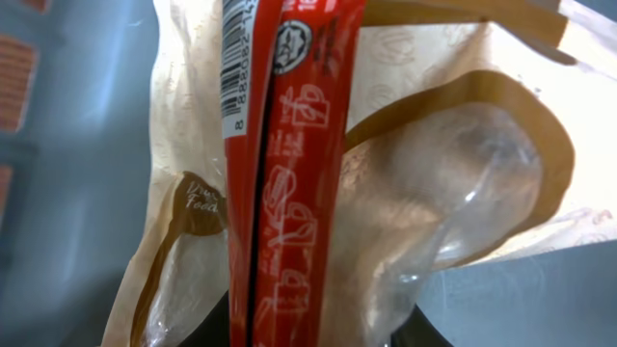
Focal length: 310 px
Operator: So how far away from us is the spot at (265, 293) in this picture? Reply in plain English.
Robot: 59 millimetres or so.
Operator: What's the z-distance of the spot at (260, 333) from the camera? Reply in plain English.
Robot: 59 millimetres, roughly.
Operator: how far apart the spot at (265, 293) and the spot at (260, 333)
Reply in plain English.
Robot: Looks like 8 millimetres.
